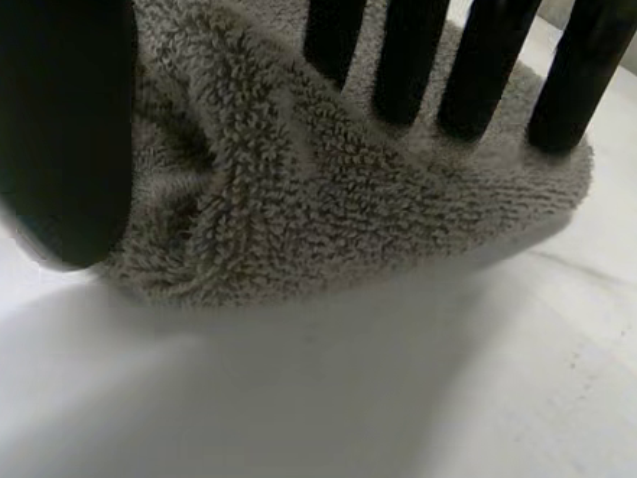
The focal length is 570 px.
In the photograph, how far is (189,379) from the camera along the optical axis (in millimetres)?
131

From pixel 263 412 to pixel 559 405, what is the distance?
0.089m

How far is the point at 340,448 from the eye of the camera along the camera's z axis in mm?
130

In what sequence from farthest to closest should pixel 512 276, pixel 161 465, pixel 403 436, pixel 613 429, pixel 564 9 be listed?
pixel 564 9 > pixel 512 276 > pixel 613 429 > pixel 403 436 > pixel 161 465

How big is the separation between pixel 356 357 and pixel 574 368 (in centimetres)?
7.7

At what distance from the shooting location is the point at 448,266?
19.4cm

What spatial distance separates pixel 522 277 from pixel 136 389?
141 millimetres

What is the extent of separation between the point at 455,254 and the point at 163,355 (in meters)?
0.108

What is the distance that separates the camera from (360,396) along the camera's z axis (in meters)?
0.142

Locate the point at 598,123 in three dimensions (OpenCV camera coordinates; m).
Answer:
(0.196, -0.081, 0.390)

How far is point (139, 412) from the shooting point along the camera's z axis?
0.123m

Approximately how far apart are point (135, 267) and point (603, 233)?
211mm

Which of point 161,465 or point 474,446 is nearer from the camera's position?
point 161,465

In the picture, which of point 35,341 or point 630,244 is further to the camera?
point 630,244

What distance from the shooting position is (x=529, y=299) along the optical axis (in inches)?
7.75

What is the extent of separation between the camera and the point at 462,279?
0.192 metres

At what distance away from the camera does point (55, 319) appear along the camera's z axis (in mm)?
132

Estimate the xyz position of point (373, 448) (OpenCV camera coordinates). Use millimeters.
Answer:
(13, 49, 133)

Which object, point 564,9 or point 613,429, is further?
point 564,9

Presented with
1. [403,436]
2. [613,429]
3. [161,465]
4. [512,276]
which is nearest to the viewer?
[161,465]

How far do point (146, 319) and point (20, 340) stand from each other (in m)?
0.027

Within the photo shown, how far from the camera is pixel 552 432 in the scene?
6.06 inches

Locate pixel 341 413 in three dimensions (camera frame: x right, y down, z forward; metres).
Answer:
(0.006, 0.042, 0.137)
